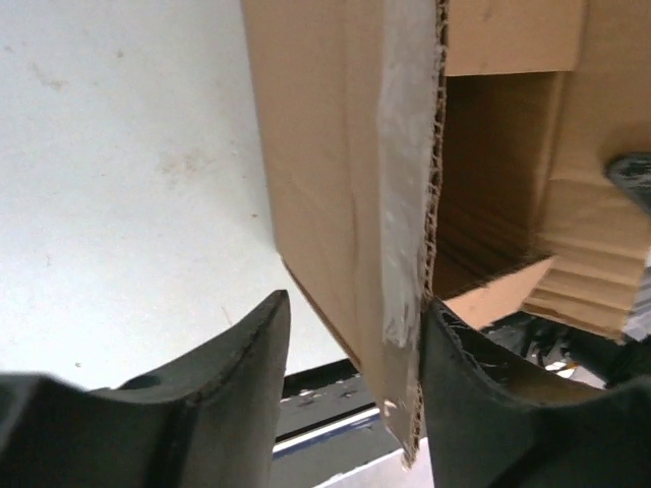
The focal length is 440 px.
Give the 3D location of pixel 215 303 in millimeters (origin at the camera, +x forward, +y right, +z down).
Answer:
(280, -69, 37)

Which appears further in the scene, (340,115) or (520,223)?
(520,223)

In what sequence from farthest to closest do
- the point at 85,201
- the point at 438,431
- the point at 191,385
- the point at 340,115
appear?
the point at 85,201 > the point at 340,115 > the point at 438,431 > the point at 191,385

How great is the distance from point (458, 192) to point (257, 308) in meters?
0.152

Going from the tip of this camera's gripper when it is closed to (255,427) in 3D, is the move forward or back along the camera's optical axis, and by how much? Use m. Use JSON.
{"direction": "back", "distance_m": 0.052}

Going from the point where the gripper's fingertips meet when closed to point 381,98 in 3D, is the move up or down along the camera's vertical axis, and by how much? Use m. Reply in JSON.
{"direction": "up", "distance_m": 0.054}

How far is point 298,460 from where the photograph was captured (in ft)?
1.226

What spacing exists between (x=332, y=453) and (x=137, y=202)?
285 mm

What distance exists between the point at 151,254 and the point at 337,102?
15.9cm

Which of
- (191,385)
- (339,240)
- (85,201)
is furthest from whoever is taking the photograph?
(85,201)

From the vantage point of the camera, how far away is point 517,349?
0.476 meters

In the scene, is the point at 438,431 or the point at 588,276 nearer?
the point at 438,431

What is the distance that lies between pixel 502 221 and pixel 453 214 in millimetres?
36

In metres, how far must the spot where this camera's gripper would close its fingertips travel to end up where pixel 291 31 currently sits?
0.099

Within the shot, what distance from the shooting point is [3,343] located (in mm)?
233

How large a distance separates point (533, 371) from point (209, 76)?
206mm

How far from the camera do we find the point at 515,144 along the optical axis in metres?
0.193

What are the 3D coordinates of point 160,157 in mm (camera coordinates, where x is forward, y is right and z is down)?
(229, -84, -44)

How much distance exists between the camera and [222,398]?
7.4 cm

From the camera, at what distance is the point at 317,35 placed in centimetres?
13.8

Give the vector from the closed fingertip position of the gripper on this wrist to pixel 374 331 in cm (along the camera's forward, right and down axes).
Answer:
(-0.7, 0.7, 1.1)

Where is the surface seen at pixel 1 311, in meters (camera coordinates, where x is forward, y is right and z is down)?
(0.226, -0.159, 0.033)

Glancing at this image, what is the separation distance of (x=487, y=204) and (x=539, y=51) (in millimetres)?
83

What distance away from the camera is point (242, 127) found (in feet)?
0.793

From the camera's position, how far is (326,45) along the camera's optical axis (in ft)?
0.439

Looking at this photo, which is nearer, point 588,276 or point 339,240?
point 339,240

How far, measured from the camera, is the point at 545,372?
74 millimetres
